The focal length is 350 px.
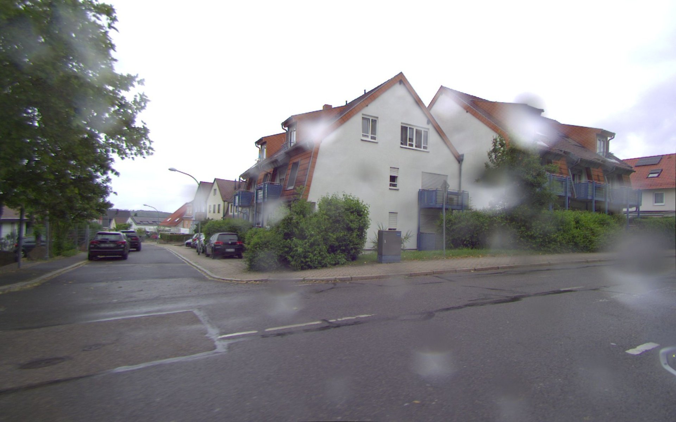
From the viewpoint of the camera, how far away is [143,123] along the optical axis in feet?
31.5

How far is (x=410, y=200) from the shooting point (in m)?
22.9

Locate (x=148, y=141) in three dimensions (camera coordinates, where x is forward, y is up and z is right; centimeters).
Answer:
(959, 193, -531)

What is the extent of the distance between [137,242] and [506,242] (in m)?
28.3

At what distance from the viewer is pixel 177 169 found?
23.7 m

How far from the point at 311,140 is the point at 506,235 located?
11317 mm

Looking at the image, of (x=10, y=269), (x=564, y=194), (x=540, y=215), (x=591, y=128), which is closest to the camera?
(x=10, y=269)

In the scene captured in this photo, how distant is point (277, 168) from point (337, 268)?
1615 cm

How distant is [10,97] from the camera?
7.16 m

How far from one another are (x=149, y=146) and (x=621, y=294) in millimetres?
11280

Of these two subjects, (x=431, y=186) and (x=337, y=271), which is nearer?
(x=337, y=271)

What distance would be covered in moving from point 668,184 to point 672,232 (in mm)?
21265

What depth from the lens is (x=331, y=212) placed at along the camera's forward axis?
12573mm

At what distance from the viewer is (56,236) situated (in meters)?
20.2

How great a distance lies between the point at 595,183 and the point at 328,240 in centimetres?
2134

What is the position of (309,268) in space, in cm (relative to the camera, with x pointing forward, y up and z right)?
(1110, -169, -101)

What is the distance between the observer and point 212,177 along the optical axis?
62.4m

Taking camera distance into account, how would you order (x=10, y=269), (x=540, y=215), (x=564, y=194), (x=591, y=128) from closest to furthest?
(x=10, y=269), (x=540, y=215), (x=564, y=194), (x=591, y=128)

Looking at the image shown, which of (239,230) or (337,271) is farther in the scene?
(239,230)

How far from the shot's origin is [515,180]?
1756 centimetres

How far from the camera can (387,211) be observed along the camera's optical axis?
72.4ft

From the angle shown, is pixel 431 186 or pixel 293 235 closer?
pixel 293 235

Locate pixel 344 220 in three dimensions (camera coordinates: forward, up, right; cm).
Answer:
(1221, -24, 13)
